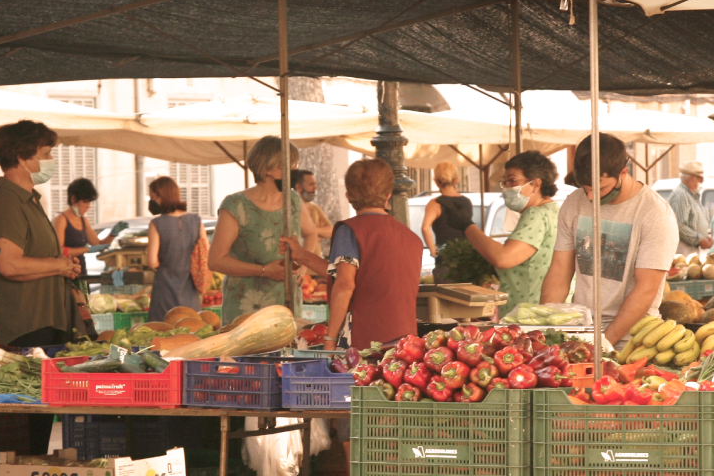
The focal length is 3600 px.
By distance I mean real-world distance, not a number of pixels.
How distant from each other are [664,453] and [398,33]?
24.1 feet

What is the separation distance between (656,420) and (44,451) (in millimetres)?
4633

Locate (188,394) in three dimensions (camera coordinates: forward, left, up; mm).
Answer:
(13598, 636, -591)

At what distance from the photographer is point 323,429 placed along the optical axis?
15.9 m

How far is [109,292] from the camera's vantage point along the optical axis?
31.5 metres

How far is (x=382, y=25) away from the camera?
1812cm

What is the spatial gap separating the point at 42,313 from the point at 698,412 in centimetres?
508

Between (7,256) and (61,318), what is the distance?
817mm

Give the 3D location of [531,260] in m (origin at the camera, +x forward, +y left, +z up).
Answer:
(18.87, -0.91, -0.12)

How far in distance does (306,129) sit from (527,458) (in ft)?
58.1

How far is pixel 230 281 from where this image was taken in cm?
1848

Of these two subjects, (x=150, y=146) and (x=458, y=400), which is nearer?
(x=458, y=400)

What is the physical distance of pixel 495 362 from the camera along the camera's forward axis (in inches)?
493

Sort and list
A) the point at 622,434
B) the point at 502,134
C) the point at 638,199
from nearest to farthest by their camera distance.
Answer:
the point at 622,434 < the point at 638,199 < the point at 502,134

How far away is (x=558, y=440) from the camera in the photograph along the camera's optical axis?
12.4 m

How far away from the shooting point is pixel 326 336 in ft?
53.8

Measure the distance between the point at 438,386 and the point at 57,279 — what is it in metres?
4.56

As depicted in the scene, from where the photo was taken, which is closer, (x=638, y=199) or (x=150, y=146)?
(x=638, y=199)

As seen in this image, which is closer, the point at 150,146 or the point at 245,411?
the point at 245,411

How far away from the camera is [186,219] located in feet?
76.6

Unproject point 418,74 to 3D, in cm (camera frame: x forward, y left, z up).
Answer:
(2158, -37, 98)

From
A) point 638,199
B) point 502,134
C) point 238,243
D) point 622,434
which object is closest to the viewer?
point 622,434

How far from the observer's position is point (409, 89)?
100 feet
